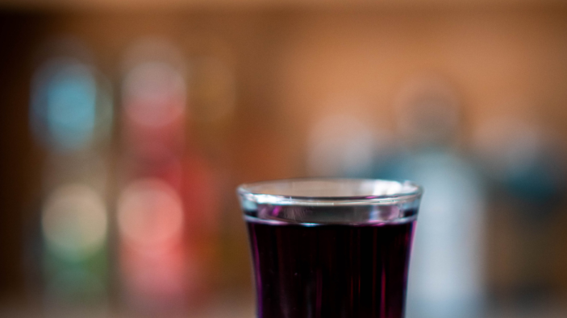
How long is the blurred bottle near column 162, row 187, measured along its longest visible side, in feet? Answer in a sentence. Measured end to end, the blurred bottle near column 162, row 187 is approximately 1.0 ft.
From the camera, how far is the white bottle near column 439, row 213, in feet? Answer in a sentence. Relative to the camera, the white bottle near column 439, row 213 sits at a depth of 5.1 ft.
